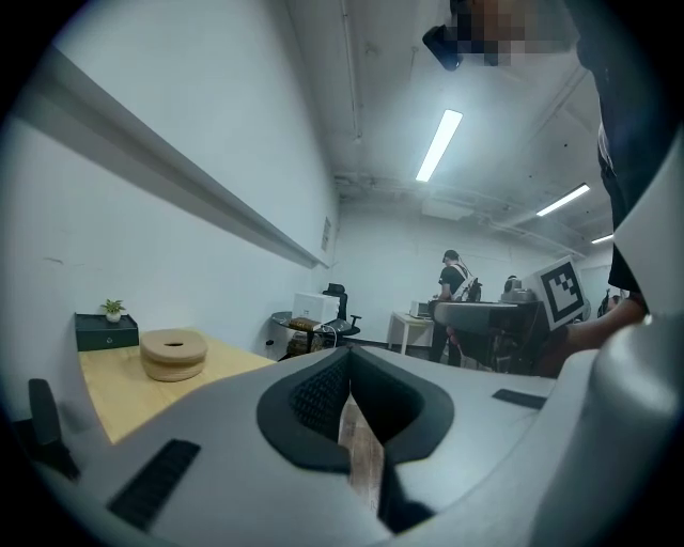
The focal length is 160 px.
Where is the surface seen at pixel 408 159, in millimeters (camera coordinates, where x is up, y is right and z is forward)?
(1779, 1026, 2167)

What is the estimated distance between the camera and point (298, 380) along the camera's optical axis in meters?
0.067

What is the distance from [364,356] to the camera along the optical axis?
3.67 inches

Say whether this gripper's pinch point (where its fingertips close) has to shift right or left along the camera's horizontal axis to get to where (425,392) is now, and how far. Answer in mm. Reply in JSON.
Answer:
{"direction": "right", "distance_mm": 27}

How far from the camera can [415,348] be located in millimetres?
2997

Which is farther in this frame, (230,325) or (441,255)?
(441,255)

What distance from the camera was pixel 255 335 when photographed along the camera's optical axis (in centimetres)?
129.9

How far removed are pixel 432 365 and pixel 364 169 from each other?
10.255 ft

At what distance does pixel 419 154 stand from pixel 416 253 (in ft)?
6.554

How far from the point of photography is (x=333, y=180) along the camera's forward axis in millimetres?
2818

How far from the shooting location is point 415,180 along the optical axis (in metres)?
2.605

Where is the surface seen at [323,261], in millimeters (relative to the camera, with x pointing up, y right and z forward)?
(176, -360, 2766)

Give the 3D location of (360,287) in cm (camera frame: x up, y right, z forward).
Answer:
(-34.8, 34.6, 334.5)

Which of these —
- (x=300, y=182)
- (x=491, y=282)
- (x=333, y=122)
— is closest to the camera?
(x=300, y=182)

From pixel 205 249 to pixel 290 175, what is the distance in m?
0.966

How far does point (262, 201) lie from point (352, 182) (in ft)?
8.056

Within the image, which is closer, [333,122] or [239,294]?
[239,294]

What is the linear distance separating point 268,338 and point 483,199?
4.446m

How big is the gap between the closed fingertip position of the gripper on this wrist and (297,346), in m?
2.169

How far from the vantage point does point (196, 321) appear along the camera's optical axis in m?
0.709

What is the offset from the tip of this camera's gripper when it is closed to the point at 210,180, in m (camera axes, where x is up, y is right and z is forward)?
(0.498, -0.659, 0.478)

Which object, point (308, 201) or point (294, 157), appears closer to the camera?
point (294, 157)

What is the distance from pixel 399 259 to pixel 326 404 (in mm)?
3529

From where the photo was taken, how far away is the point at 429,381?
0.061 m

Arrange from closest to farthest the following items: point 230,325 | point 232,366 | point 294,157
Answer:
point 232,366 < point 230,325 < point 294,157

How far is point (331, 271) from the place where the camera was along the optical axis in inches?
135.25

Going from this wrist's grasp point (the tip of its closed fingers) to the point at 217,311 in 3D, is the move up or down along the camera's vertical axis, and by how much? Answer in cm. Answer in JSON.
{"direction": "down", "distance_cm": 20.7}
